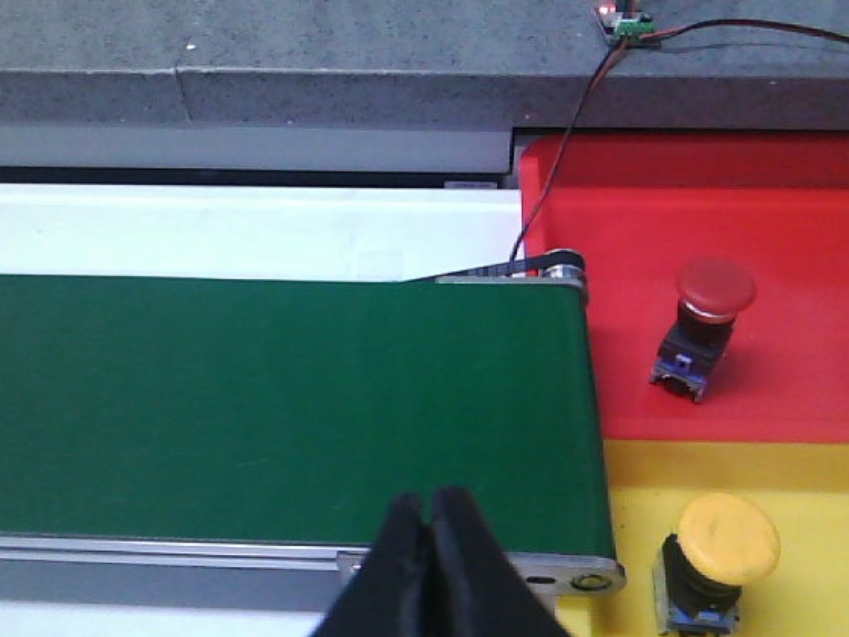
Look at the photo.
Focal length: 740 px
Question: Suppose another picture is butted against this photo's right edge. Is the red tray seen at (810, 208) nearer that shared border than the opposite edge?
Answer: Yes.

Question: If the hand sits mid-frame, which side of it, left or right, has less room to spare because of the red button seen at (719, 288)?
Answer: Right.

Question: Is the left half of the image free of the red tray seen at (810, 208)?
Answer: Yes.

